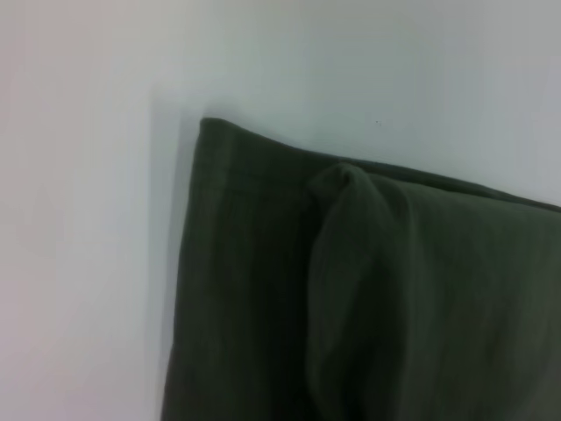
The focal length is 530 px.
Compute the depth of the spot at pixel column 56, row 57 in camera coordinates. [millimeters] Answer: 145 millimeters
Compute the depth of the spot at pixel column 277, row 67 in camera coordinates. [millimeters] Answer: 185 millimeters
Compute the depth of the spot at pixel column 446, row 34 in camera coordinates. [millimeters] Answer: 234 millimeters
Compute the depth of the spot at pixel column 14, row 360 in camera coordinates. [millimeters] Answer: 134 millimeters
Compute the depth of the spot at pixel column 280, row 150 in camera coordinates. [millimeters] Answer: 180 millimeters
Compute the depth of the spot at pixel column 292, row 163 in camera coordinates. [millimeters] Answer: 183 millimeters
